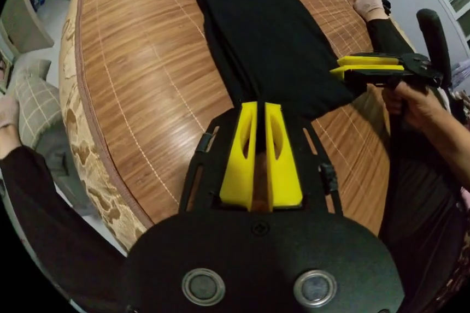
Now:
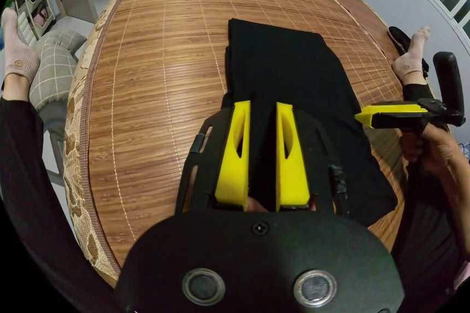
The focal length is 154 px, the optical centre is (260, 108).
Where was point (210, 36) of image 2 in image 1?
[184, 8]
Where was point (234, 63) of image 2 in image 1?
[215, 25]
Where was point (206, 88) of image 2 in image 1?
[196, 51]
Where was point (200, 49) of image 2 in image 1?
[179, 21]
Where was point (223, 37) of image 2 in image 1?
[196, 6]
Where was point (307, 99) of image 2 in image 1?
[284, 42]
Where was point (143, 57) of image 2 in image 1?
[128, 44]
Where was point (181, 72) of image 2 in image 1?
[170, 45]
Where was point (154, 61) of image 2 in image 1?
[140, 44]
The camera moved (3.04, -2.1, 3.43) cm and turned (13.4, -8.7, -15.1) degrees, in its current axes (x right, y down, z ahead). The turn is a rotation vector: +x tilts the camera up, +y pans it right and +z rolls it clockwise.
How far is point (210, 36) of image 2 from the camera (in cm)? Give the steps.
In image 1: (184, 8)
Lens distortion: too large to triangulate
Estimated depth ~ 24.1 cm
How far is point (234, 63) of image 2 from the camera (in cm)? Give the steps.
In image 1: (215, 25)
Lens distortion: too large to triangulate
Estimated depth ~ 21.7 cm
